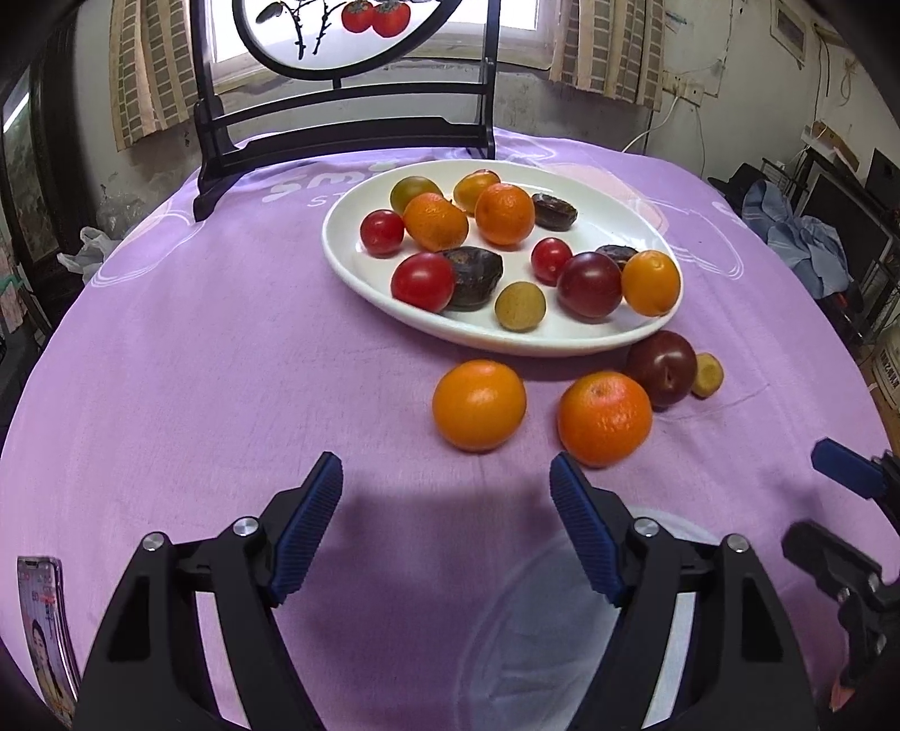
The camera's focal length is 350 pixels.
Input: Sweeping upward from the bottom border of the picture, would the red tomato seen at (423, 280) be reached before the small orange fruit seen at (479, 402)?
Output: no
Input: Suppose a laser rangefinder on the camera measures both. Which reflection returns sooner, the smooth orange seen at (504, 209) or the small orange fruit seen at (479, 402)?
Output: the small orange fruit
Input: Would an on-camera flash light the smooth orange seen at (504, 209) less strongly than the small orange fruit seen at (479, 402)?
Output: yes
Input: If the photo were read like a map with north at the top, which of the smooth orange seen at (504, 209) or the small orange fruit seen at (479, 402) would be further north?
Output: the smooth orange
